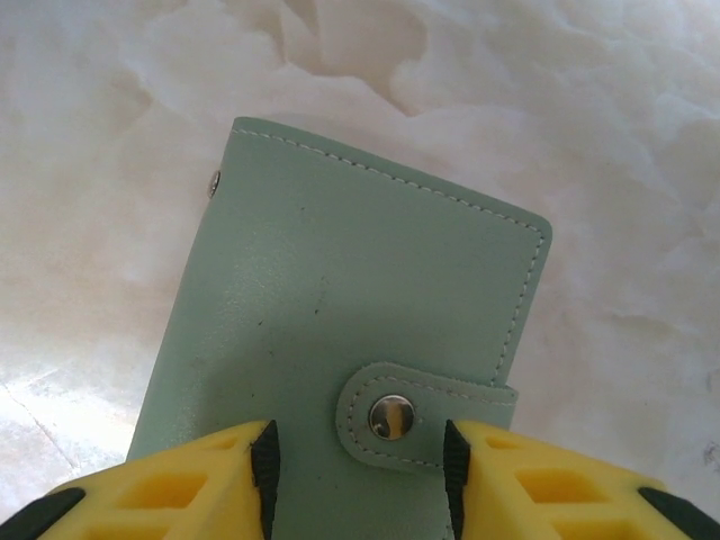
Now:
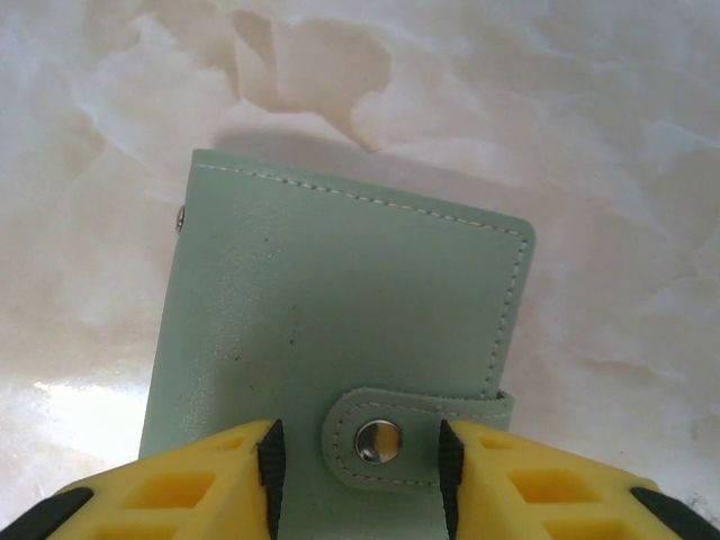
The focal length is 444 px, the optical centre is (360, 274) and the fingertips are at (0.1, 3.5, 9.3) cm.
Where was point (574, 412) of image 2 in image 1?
[601, 363]
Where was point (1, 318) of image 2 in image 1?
[39, 277]
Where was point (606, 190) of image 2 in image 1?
[621, 155]
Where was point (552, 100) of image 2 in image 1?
[571, 72]
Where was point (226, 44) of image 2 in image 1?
[272, 9]
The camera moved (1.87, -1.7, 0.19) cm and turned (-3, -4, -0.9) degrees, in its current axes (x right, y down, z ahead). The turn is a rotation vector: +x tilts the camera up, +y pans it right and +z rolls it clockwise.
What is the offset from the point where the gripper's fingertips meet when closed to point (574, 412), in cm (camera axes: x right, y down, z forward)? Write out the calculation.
Same point in image 1: (601, 363)
Lens distortion: small
Corrected for the turn = (601, 363) rotated by (3, 4, 0.9) degrees = (639, 346)
Parallax in y = 346 − 412 = -66 px
Pixels from centre = 346 − 274 = 72 px
Depth = (focal length × move down − pixels from centre × move ahead) / parallax = (444 × (-1.7) − 72 × 0.19) / (-66) = (-754.8 − 13.68) / (-66) = -768.48 / (-66) = 11.6 cm
Right of the camera = (x − centre x) × depth / focal length = (574 − 360) × 11.6 / 444 = 5.6 cm
Down from the camera = (y − centre y) × depth / focal length = (412 − 274) × 11.6 / 444 = 3.6 cm
From the fingertips = (right, down, depth) − fingertips = (5.6, 3.6, 11.6) − (0.1, 3.5, 9.3) = (5.5, 0.1, 2.3) cm
Between the fingers? no
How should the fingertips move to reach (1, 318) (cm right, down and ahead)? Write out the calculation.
Same point in image 1: (39, 277)
Lens distortion: small
Corrected for the turn = (39, 277) rotated by (3, 4, 0.9) degrees = (84, 250)
Parallax in x = 84 − 1 = 83 px
Pixels from centre = 84 − 360 = -276 px
Depth = (focal length × move right − pixels from centre × move ahead) / parallax = (444 × 1.87 − (-276) × 0.19) / 83 = (830.28 − (-52.44)) / 83 = 882.72 / 83 = 10.6 cm
Right of the camera = (x − centre x) × depth / focal length = (1 − 360) × 10.6 / 444 = -8.6 cm
Down from the camera = (y − centre y) × depth / focal length = (318 − 274) × 10.6 / 444 = 1.1 cm
From the fingertips = (right, down, depth) − fingertips = (-8.6, 1.1, 10.6) − (0.1, 3.5, 9.3) = (-8.7, -2.4, 1.3) cm
Between the fingers? no
